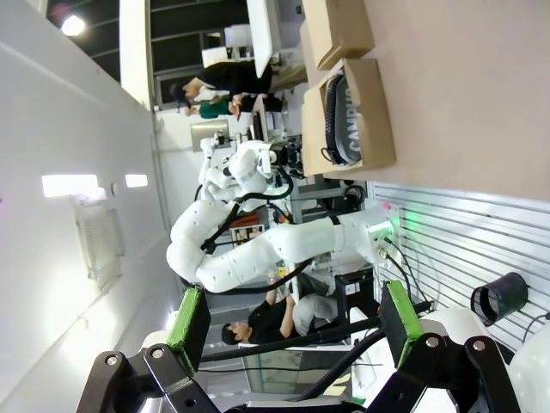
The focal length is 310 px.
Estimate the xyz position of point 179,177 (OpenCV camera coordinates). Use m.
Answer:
(-1.921, -0.709, 6.082)

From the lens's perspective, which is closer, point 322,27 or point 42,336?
point 322,27

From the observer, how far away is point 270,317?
2868mm

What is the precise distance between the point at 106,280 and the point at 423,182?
3.267 meters

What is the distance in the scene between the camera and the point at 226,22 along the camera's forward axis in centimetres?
582.3

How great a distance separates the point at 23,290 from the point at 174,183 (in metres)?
4.656

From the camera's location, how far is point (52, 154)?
2236mm

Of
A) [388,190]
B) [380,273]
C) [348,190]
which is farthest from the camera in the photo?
[348,190]

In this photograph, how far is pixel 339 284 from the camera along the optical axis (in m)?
2.373

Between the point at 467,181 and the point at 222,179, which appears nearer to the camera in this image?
the point at 467,181

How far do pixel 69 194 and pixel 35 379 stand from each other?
1.706 meters

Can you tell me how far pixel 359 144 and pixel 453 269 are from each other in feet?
1.302

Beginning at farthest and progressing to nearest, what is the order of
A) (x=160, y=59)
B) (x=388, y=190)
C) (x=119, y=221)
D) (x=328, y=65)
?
1. (x=160, y=59)
2. (x=119, y=221)
3. (x=388, y=190)
4. (x=328, y=65)

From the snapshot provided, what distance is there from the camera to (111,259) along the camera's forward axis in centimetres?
320.0

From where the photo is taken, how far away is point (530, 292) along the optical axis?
1.462ft

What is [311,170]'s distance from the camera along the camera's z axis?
39.52 inches

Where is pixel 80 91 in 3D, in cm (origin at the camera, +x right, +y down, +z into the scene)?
(-215.6, -134.4, 283.5)

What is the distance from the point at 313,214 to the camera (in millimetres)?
2697

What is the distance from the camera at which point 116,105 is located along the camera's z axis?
4.019 meters

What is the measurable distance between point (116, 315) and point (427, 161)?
11.010ft

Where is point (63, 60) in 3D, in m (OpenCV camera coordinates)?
(-2.142, -1.539, 2.396)

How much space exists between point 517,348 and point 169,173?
20.429 feet

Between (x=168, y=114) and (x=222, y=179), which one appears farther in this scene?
(x=168, y=114)
